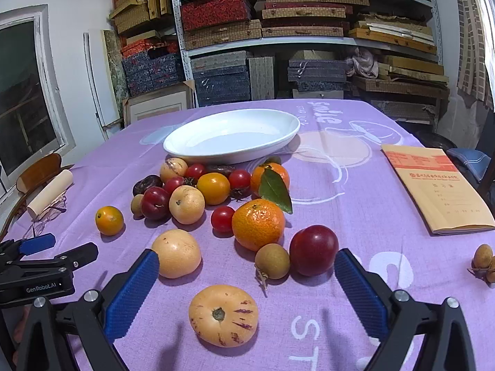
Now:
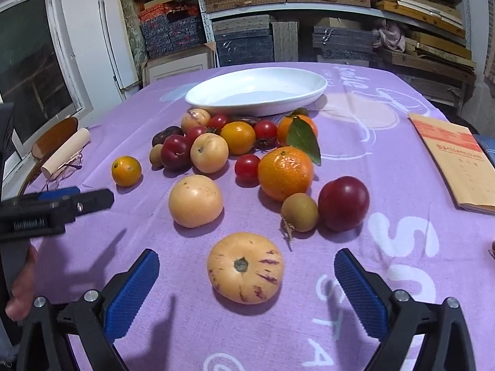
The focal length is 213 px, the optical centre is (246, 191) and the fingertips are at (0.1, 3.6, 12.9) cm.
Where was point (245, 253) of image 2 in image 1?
[221, 304]
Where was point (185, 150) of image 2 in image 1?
[164, 202]
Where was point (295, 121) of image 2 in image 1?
[267, 171]
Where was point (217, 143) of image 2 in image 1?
[193, 196]
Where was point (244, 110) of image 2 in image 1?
[219, 159]
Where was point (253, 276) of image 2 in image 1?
[229, 324]
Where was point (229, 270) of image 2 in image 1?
[208, 319]
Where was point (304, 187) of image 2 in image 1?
[275, 237]
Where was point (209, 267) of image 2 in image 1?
[191, 316]
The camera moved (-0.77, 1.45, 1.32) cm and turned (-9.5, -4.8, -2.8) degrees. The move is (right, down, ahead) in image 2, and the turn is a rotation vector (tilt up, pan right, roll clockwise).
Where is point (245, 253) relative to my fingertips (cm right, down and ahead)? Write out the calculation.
In image 1: (221, 304)
Lens distortion: too large to triangulate
Estimated depth ≈ 12.0 cm
Right of the camera = (x − centre x) × depth / focal length = (245 − 246) × 12.0 / 213 = -0.1 cm
Down from the camera = (y − centre y) × depth / focal length = (253 − 191) × 12.0 / 213 = 3.5 cm
Offset = (right, down, depth) − fingertips = (-0.1, 3.5, 12.0) − (0.1, 3.6, 12.9) = (-0.2, -0.1, -0.9) cm
Would closing now pinch that exact spot? yes
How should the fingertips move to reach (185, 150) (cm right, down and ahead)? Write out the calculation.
In image 1: (164, 202)
Lens distortion: too large to triangulate
Estimated depth ≈ 22.6 cm
Right of the camera ≈ -6.7 cm
Down from the camera ≈ -4.6 cm
Offset = (right, down, depth) − fingertips = (-6.7, -4.6, 22.6) − (0.1, 3.6, 12.9) = (-6.8, -8.2, 9.7) cm
Would closing now pinch that exact spot? no
